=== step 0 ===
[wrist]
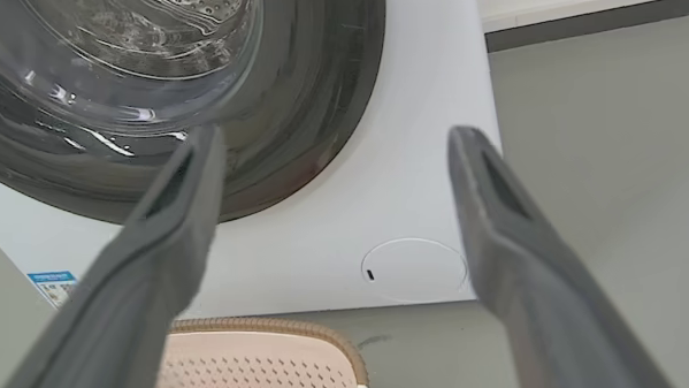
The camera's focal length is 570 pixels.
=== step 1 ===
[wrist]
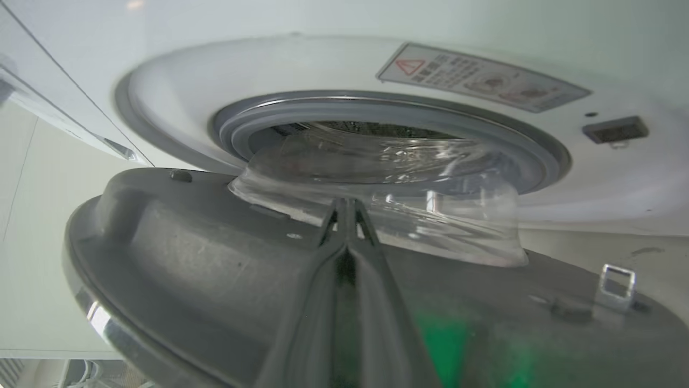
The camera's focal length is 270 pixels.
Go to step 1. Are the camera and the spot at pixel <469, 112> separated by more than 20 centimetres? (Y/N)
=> N
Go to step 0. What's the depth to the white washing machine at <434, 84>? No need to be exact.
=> Around 47 centimetres.
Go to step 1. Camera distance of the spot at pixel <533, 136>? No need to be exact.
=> Somewhere near 14 centimetres.
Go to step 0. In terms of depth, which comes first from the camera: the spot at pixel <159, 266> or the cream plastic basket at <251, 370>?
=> I'd say the spot at pixel <159, 266>.
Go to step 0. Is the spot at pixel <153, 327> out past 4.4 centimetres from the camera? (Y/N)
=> Y
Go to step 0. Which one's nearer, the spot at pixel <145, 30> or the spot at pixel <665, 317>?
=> Closer: the spot at pixel <145, 30>
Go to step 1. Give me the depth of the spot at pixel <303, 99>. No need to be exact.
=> Roughly 15 centimetres from the viewpoint.
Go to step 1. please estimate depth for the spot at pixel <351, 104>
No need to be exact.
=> Its depth is about 14 centimetres.
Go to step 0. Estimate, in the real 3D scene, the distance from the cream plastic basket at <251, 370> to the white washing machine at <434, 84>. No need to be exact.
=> My estimate is 35 centimetres.
